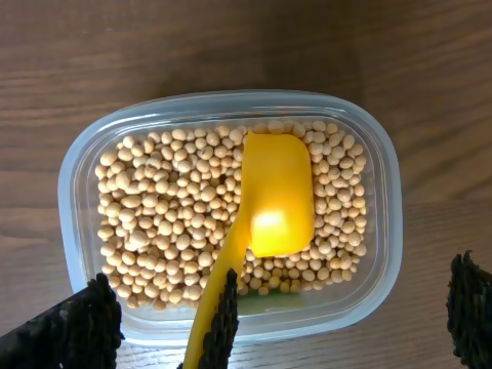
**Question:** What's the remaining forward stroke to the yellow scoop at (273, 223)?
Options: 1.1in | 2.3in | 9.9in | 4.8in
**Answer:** 2.3in

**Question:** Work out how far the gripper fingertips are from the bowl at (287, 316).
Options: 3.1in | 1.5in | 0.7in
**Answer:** 3.1in

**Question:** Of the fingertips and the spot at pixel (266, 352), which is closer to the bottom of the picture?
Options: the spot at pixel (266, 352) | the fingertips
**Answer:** the spot at pixel (266, 352)

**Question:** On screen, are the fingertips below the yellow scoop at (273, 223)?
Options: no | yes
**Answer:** yes

